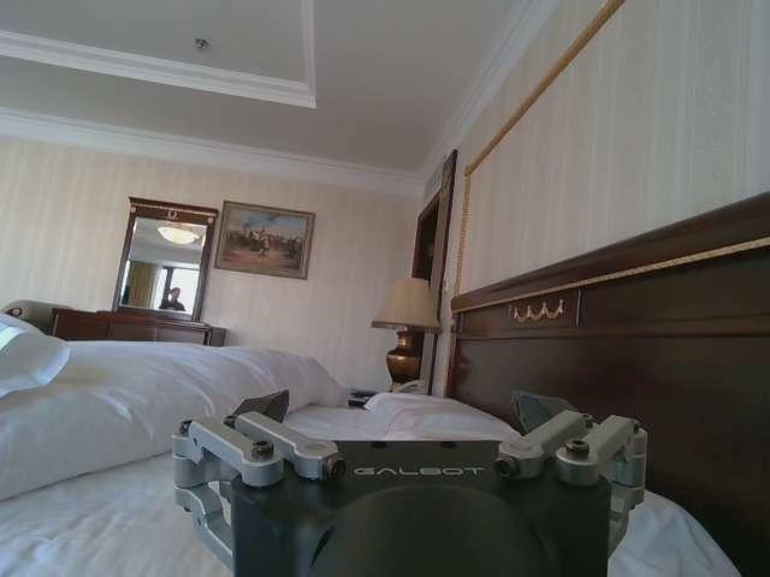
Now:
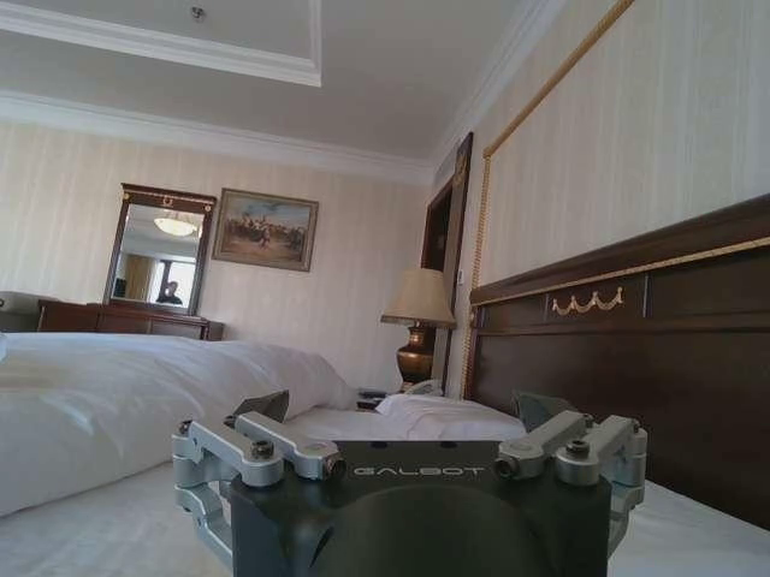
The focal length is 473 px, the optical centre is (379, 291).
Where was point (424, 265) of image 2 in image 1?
[414, 272]
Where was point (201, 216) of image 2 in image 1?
[203, 227]
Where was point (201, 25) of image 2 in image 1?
[204, 54]
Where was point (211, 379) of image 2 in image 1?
[219, 378]
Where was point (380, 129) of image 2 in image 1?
[372, 145]
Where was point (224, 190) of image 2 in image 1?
[225, 203]
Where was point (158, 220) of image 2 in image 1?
[161, 229]
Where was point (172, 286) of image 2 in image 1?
[175, 292]
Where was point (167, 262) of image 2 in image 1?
[170, 269]
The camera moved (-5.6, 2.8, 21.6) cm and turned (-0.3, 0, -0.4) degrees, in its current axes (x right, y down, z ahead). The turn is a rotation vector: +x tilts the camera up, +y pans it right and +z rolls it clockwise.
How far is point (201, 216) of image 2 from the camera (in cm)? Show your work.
Match in image 1: (203, 227)
Lens distortion: small
With the camera's turn undone = (203, 227) rotated by (0.3, 0, 0.4) degrees = (203, 223)
Parallax in y = 223 - 216 = 7 px, too small to triangulate
Depth ≈ 371.3 cm
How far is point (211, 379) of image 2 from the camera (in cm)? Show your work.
Match in image 1: (219, 378)
Lens distortion: small
With the camera's turn undone = (219, 378) rotated by (0.3, 0, 0.4) degrees = (219, 374)
Parallax in x = 219 - 211 = 8 px, too small to triangulate
Depth ≈ 110.2 cm
